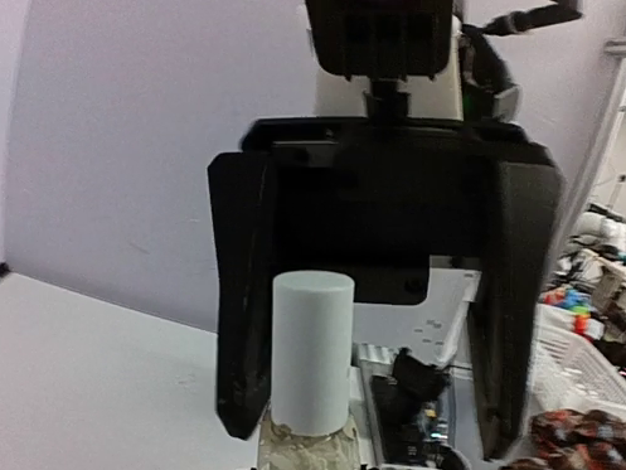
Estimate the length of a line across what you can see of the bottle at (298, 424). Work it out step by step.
Actual span ≈ 1.9 cm
Endpoints: (262, 424), (353, 424)
Apparent span = 353 − 262 = 91 px
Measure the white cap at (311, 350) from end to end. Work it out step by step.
Actual span ≈ 3.2 cm
Endpoints: (309, 435), (314, 271)
Apparent span = √((314 − 309)² + (435 − 271)²) = 164 px
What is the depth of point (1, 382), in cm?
47.8
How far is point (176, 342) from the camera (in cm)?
70.2
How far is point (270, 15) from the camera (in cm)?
58.5
